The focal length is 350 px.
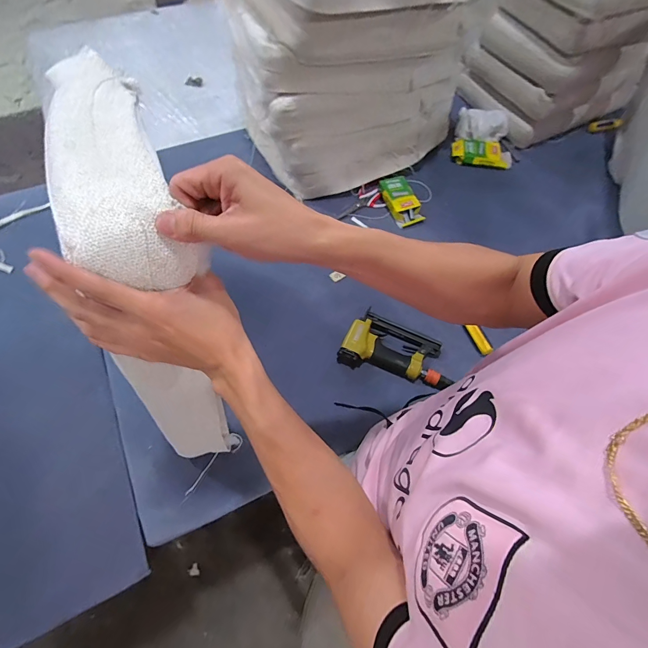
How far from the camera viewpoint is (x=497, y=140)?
1100 mm

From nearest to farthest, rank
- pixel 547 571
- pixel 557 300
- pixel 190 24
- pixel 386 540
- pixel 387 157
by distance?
pixel 547 571 < pixel 557 300 < pixel 386 540 < pixel 387 157 < pixel 190 24

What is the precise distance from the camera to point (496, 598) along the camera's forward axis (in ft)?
0.559

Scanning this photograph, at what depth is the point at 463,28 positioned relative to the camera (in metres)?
0.767

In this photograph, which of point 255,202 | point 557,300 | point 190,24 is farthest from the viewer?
point 190,24

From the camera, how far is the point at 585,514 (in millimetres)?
165

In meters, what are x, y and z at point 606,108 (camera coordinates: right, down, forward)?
(0.899, -0.687, 1.114)

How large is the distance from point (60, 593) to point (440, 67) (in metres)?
1.277

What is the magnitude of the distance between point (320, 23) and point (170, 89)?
1.002m

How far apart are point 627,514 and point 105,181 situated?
1.264 feet

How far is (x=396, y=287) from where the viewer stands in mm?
347

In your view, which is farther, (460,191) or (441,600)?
(460,191)

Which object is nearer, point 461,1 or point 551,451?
point 551,451

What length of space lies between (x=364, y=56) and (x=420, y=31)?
120mm

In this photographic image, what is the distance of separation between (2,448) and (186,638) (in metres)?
0.852

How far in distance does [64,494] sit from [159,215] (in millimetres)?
669

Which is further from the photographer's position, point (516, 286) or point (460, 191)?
point (460, 191)

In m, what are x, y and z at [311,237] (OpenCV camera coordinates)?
(-0.010, -0.067, 0.274)

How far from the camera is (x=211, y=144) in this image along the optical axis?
105.2 centimetres

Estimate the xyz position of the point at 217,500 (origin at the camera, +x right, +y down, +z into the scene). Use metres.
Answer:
(-0.191, 0.317, 0.629)

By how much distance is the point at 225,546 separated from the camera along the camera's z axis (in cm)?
121.6

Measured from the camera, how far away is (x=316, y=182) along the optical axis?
0.909 meters

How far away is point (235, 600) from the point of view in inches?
45.19
